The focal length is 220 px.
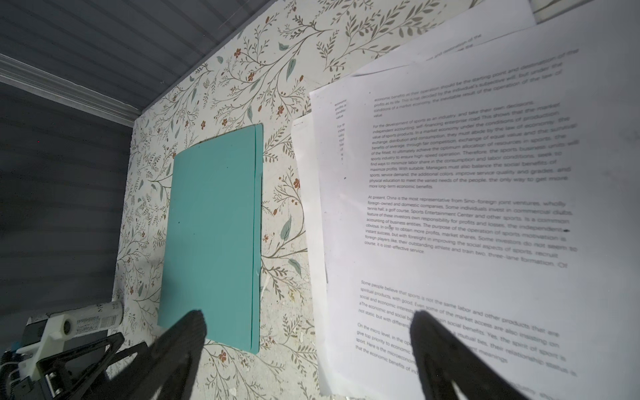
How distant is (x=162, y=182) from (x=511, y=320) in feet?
2.04

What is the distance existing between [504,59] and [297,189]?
9.15 inches

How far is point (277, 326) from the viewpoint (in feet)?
0.92

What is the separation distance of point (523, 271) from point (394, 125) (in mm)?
154

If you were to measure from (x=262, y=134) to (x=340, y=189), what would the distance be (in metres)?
0.16

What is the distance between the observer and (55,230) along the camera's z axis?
0.57 meters

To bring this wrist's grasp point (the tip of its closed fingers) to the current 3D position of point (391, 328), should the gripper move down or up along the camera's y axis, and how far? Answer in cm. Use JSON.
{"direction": "down", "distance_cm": 6.6}

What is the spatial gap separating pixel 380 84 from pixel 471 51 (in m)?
0.08

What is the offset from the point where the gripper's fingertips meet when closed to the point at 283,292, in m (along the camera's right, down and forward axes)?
(-0.032, 0.065, 0.190)

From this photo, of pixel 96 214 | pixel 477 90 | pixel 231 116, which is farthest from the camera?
pixel 96 214

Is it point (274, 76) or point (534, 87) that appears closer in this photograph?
point (534, 87)

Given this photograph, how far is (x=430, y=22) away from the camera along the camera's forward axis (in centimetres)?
22.9

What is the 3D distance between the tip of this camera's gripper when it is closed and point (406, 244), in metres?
0.15

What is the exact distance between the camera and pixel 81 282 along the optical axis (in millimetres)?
594

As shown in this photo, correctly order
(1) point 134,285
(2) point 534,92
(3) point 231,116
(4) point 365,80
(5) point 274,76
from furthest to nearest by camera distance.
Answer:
(1) point 134,285, (3) point 231,116, (5) point 274,76, (4) point 365,80, (2) point 534,92

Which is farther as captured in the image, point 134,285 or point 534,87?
point 134,285

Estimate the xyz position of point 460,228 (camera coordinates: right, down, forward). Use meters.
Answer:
(0.128, 0.027, 0.189)

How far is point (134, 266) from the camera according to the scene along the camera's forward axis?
21.69 inches

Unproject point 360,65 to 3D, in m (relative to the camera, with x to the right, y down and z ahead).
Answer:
(0.062, -0.145, 0.269)

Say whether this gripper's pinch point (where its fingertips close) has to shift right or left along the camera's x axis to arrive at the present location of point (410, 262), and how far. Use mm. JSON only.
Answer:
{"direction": "right", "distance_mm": 95}

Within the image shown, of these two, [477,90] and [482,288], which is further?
[477,90]

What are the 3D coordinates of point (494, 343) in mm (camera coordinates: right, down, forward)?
(138, 104, 167)

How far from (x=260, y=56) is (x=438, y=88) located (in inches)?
11.56

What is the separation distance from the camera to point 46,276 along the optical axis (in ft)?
1.79

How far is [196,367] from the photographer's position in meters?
0.09

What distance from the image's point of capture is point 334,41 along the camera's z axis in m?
0.30

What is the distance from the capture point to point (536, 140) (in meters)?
0.17
